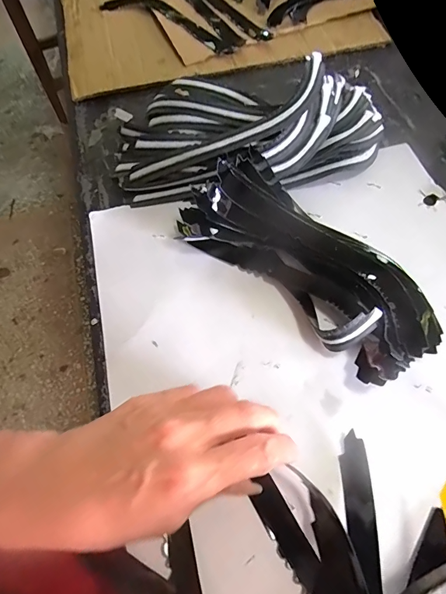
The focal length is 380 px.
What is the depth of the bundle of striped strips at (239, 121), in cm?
34.8
